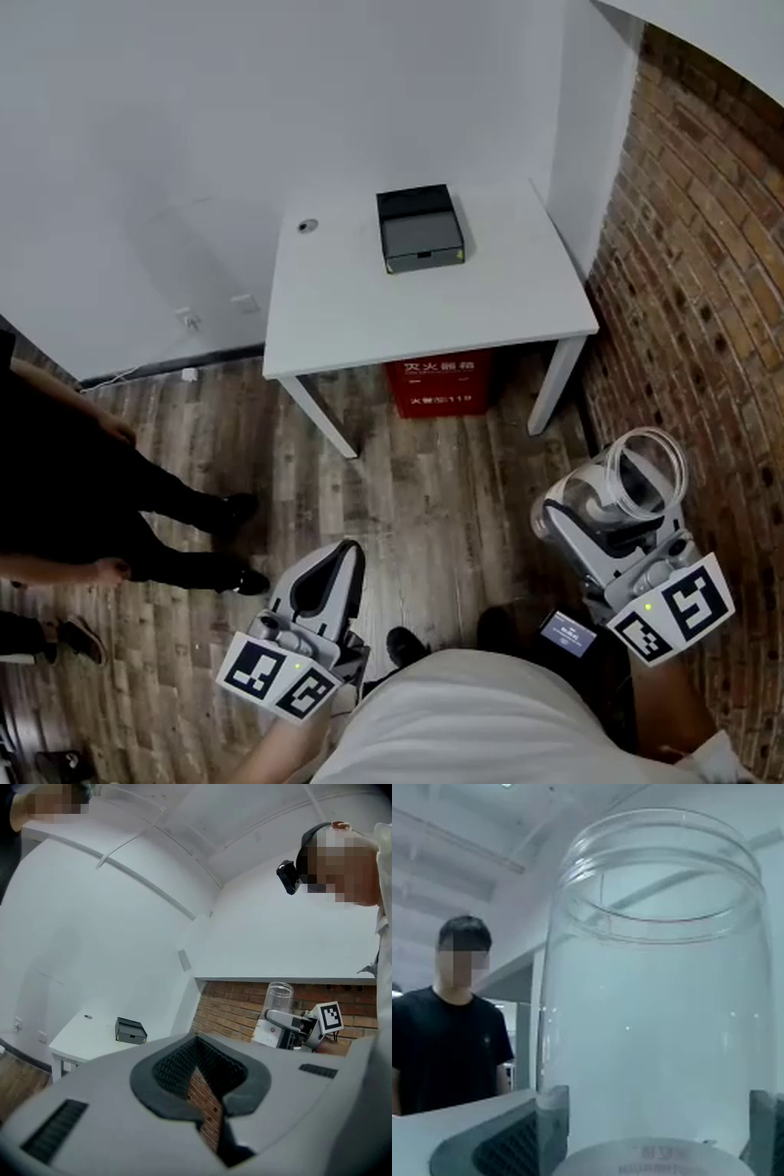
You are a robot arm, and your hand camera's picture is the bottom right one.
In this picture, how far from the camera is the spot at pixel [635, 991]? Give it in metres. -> 0.071 m.
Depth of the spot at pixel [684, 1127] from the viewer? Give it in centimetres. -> 6.6 cm.
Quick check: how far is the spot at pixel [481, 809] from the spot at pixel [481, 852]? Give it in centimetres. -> 58.1 cm.
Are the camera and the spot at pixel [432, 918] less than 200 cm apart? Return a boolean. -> False
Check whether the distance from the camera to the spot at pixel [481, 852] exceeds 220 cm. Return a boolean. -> True
